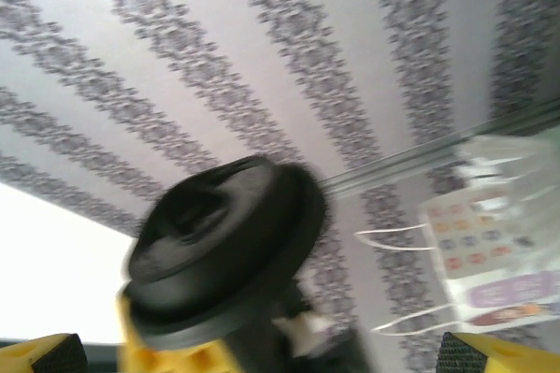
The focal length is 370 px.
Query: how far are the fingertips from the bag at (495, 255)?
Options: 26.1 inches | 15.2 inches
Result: 15.2 inches
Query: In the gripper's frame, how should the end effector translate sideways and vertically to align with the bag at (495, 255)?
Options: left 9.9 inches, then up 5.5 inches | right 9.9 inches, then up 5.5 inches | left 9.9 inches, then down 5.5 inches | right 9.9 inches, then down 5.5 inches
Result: right 9.9 inches, then down 5.5 inches
